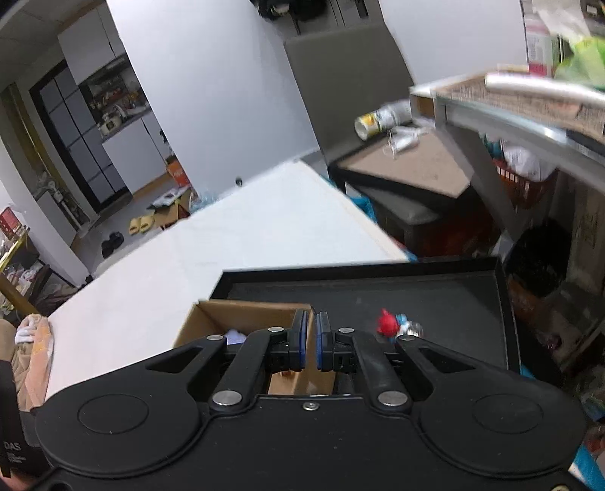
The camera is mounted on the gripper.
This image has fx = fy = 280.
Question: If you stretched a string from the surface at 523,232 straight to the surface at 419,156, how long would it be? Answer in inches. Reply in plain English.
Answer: Straight line: 12.4 inches.

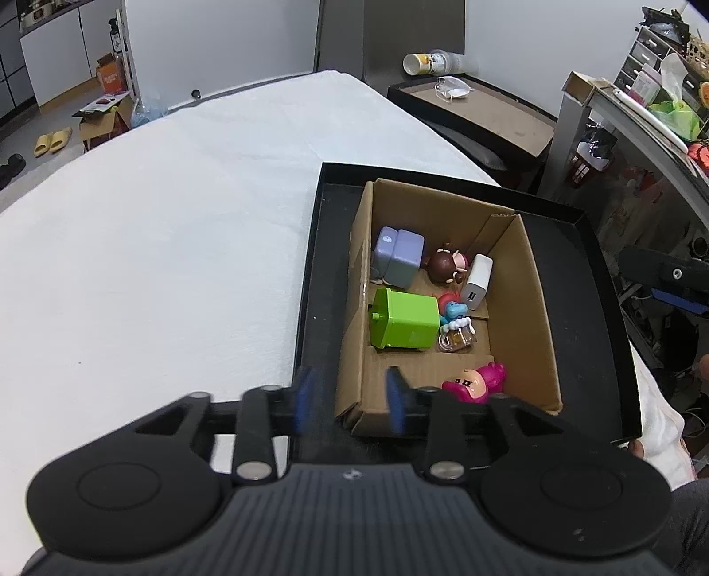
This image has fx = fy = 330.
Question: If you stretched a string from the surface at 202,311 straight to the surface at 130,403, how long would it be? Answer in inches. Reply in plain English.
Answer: Straight line: 4.7 inches.

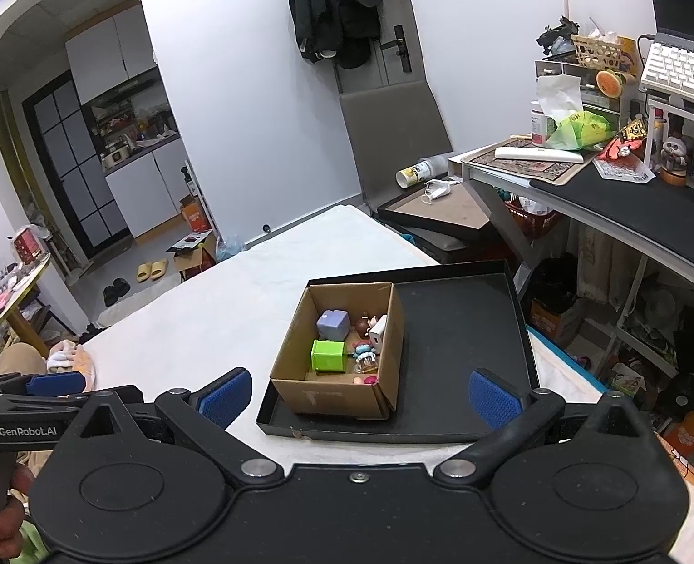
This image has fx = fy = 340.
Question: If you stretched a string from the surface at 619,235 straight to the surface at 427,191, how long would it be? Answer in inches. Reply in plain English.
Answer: Straight line: 29.8 inches.

